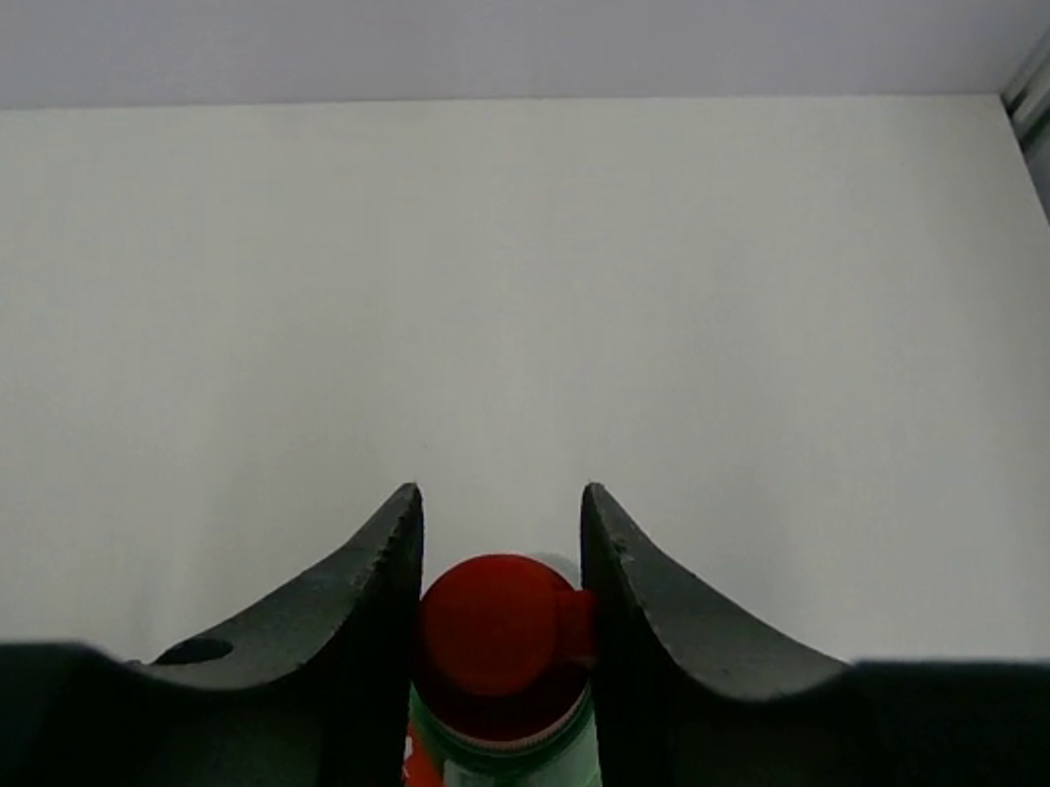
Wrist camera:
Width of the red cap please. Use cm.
2.4 centimeters

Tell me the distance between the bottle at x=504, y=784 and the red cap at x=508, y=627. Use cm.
3.2 centimeters

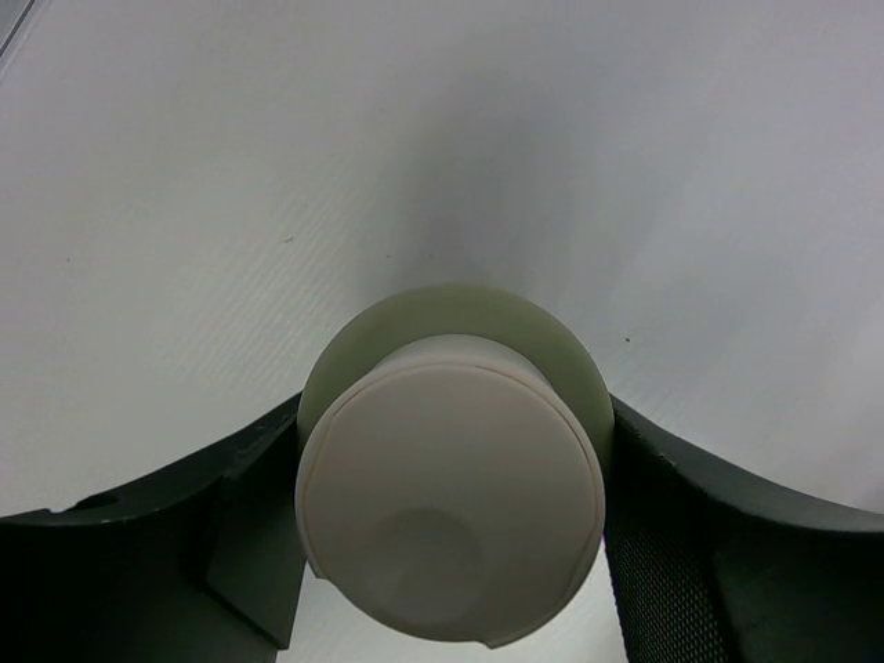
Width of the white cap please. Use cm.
4.5 centimeters

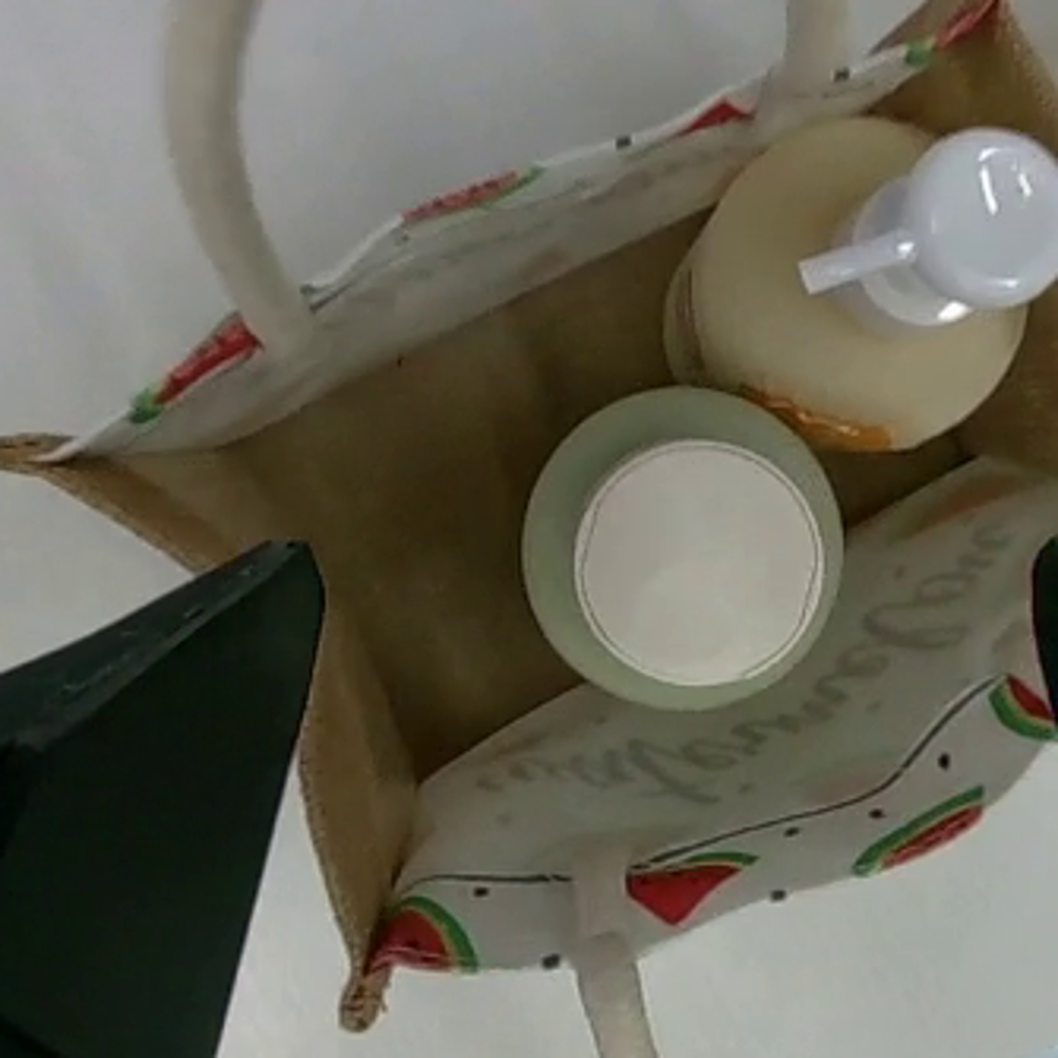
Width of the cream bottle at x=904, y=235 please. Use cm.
7.4 centimeters

